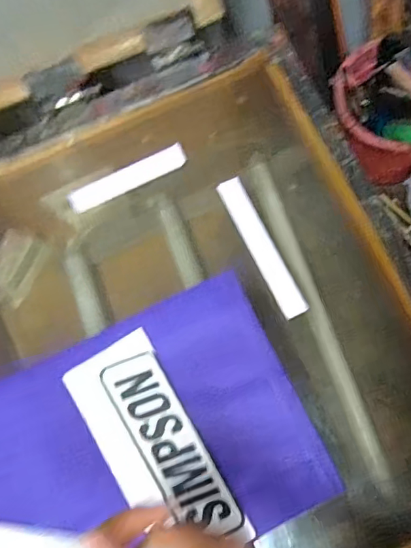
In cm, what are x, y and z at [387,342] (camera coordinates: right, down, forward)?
(23.9, 9.2, 58.0)

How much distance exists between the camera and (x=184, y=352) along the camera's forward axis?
18.83 inches

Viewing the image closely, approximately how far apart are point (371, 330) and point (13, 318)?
46.3cm

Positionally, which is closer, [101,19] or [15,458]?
[15,458]

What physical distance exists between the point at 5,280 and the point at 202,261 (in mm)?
250

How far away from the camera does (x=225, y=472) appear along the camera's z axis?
1.413 ft

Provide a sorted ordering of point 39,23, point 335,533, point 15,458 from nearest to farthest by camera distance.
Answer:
point 335,533 → point 15,458 → point 39,23

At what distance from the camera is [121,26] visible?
0.549 meters

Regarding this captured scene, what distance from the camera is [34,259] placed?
682 millimetres

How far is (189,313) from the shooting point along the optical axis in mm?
494

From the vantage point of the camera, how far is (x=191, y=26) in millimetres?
560

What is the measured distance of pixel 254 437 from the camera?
1.442 feet

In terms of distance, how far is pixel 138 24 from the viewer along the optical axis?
550 millimetres

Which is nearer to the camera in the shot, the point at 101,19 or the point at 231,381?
the point at 231,381

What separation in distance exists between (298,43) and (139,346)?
1.445ft

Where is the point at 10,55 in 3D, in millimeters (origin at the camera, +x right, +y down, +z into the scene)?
(-178, -203, 546)

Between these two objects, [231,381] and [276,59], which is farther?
[276,59]

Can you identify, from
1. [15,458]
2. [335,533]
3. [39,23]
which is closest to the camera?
[335,533]

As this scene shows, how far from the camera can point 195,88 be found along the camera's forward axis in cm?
59.5

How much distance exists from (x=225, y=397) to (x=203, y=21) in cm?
40.3

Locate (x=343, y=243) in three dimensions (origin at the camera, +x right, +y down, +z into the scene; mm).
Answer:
(185, -37, 614)

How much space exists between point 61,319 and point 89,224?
13.2cm

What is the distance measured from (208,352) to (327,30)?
0.463 m
